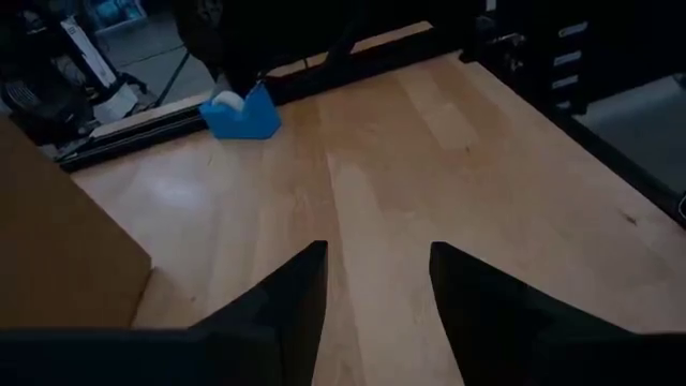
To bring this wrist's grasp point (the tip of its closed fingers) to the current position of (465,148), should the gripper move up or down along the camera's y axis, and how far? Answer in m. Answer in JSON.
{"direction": "up", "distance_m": 0.071}

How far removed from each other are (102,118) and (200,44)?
2686mm

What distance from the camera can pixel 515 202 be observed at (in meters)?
0.304

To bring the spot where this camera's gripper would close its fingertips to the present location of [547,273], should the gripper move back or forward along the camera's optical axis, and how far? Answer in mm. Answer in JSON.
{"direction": "forward", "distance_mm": 139}

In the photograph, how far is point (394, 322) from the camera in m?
0.251

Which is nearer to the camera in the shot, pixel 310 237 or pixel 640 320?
pixel 640 320

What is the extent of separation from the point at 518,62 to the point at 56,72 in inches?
116.41

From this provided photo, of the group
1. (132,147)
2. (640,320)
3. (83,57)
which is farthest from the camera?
(83,57)

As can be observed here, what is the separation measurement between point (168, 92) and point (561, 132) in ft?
10.603

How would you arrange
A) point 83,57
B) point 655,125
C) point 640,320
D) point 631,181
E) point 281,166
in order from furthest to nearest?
1. point 83,57
2. point 655,125
3. point 281,166
4. point 631,181
5. point 640,320

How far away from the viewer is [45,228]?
243 mm

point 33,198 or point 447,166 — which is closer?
point 33,198

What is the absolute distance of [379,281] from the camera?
0.280 meters

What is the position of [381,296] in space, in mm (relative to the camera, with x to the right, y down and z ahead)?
(27, 78, 270)

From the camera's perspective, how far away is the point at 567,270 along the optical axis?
246 millimetres

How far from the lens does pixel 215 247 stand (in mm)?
361

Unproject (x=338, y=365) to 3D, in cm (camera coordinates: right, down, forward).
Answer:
(-0.5, 11.7, 23.9)

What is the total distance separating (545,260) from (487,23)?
432mm

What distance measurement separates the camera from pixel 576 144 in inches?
13.27

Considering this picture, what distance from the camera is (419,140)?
0.407 meters

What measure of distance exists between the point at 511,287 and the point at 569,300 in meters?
0.201

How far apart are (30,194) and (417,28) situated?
2.053 ft

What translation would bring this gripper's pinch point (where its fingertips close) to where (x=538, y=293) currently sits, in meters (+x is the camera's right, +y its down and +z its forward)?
(0.029, 0.001, -0.040)

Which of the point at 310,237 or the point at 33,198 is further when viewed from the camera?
the point at 310,237

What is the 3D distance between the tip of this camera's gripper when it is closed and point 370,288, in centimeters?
17.7

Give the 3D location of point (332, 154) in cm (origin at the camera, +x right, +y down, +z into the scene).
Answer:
(-1.6, -5.1, 43.1)

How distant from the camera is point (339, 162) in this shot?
1.364ft
